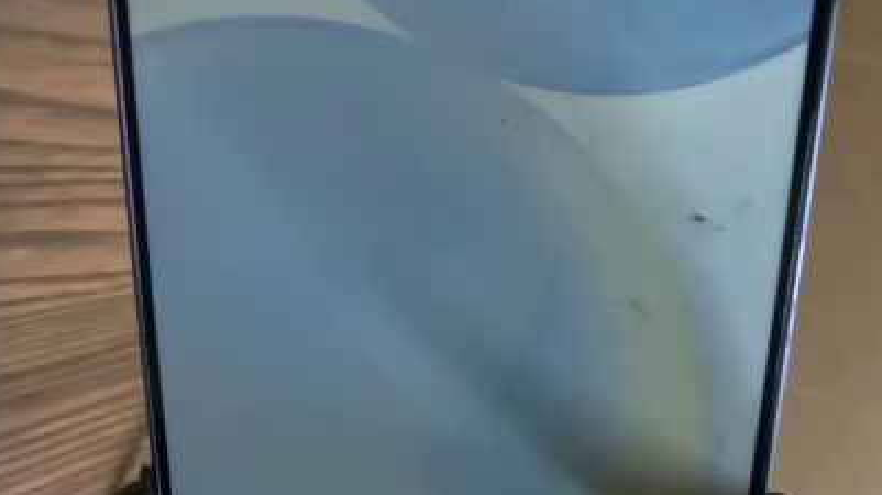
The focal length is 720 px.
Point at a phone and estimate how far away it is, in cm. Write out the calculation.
Pixel: (473, 73)
Edges: (137, 268), (797, 268)
Size in the image = 797 − 137 = 660 px
Real size ≈ 7.6 cm
Distance = focal length × real size / size in the image = 720 × 7.6 / 660 = 8.3 cm
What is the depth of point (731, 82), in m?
0.076
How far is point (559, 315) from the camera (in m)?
0.082
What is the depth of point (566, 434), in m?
0.085
